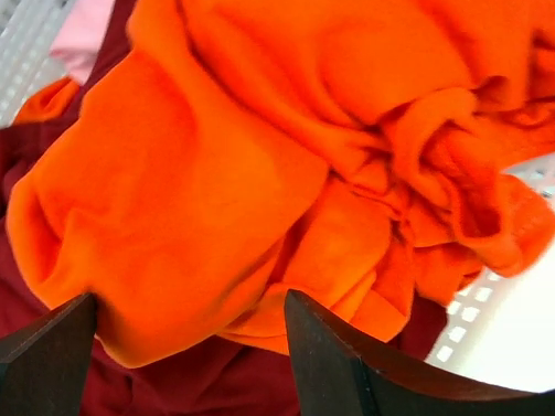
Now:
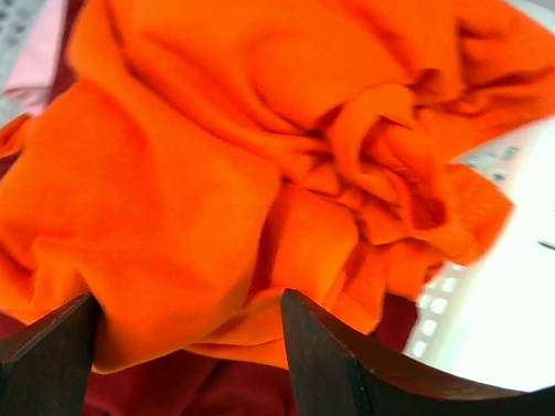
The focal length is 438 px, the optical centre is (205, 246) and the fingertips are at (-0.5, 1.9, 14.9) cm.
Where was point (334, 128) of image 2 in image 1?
[397, 126]
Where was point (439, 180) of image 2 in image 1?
[497, 190]
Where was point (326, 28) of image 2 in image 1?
[402, 24]
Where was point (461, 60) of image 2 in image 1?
[530, 70]
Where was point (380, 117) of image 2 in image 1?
[447, 120]
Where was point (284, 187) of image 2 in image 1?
[328, 181]
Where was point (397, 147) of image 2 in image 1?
[457, 152]
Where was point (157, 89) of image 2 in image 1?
[212, 69]
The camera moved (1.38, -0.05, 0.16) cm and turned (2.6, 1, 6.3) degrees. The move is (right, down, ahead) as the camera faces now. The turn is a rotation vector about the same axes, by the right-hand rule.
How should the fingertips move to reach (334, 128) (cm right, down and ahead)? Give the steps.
In image 1: (397, 126)
Lens distortion: small
With the camera's turn undone = (397, 126) rotated by (-2.6, -1, -6.3) degrees = (373, 128)
Disparity in x = 373 - 334 = 39 px
Pixels from centre = 373 - 205 = 168 px
Depth = (focal length · move right - pixels from centre · move ahead) / disparity = (438 · 1.38 - 168 · 0.16) / 39 = (604.44 - 26.88) / 39 = 577.56 / 39 = 14.8 cm
Right of the camera = (x - centre x) · depth / focal length = (334 - 205) · 14.8 / 438 = 4.4 cm
Down from the camera = (y - centre y) · depth / focal length = (128 - 246) · 14.8 / 438 = -4.0 cm
From the fingertips = (right, down, depth) - fingertips = (4.4, -4.0, 14.8) - (-0.5, 1.9, 14.9) = (4.9, -5.9, -0.1) cm
Between the fingers? no
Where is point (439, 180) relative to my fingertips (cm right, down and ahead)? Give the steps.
In image 1: (497, 190)
Lens distortion: small
With the camera's turn undone = (497, 190) rotated by (-2.6, -1, -6.3) degrees = (478, 180)
Disparity in x = 478 - 439 = 39 px
Pixels from centre = 478 - 205 = 273 px
Depth = (focal length · move right - pixels from centre · move ahead) / disparity = (438 · 1.38 - 273 · 0.16) / 39 = (604.44 - 43.68) / 39 = 560.76 / 39 = 14.4 cm
Right of the camera = (x - centre x) · depth / focal length = (439 - 205) · 14.4 / 438 = 7.7 cm
Down from the camera = (y - centre y) · depth / focal length = (180 - 246) · 14.4 / 438 = -2.2 cm
From the fingertips = (right, down, depth) - fingertips = (7.7, -2.2, 14.4) - (-0.5, 1.9, 14.9) = (8.2, -4.1, -0.5) cm
Between the fingers? no
